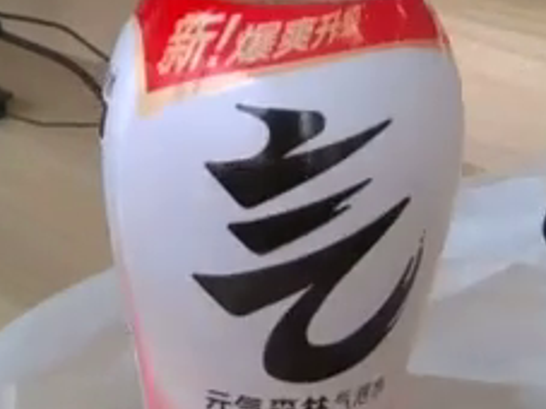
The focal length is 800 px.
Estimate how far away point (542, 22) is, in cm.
41.5
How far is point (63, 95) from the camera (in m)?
0.595
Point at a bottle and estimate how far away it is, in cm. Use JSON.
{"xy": [285, 116], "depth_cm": 11.4}
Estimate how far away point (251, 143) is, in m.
0.116
